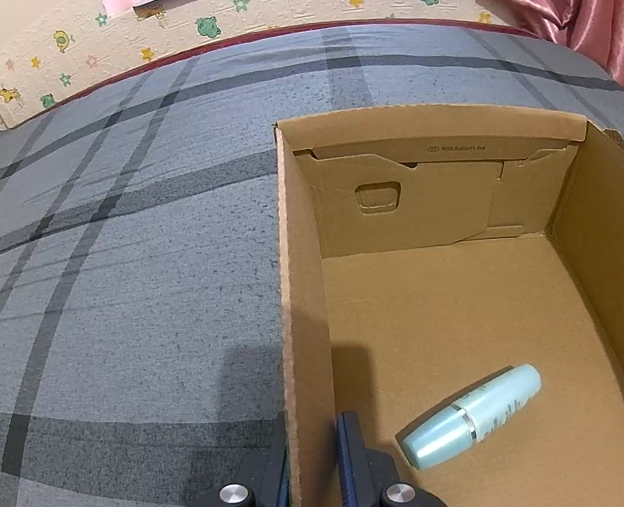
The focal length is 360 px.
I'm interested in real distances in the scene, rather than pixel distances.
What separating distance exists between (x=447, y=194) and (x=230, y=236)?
183 millimetres

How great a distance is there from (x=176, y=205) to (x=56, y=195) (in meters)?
0.264

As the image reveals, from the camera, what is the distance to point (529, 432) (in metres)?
0.165

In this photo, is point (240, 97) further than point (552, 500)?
Yes

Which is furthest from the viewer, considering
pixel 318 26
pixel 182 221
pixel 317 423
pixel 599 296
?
pixel 318 26

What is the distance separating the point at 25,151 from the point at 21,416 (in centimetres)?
72.5

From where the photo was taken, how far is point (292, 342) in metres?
0.106

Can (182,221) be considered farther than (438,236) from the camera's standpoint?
Yes

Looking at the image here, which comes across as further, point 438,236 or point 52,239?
point 52,239

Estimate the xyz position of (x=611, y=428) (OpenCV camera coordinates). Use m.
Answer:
(0.193, 0.097, 0.152)

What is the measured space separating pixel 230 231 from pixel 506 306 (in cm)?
23.4

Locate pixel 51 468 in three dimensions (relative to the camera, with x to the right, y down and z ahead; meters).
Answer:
(-0.196, 0.145, 0.181)

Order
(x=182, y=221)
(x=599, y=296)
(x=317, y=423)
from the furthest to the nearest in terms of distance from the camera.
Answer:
(x=182, y=221) > (x=599, y=296) > (x=317, y=423)

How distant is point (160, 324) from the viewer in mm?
260

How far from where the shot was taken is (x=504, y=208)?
0.248 meters

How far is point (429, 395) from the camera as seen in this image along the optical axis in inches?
7.59

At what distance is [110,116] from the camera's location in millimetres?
604

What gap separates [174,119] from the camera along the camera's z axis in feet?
1.712

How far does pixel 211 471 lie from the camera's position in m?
0.179

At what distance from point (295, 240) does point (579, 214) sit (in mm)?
224

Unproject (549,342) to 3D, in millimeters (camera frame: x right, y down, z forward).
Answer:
(160, 51, 201)

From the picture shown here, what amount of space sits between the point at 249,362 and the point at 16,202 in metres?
0.572

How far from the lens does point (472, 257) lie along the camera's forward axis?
258 millimetres
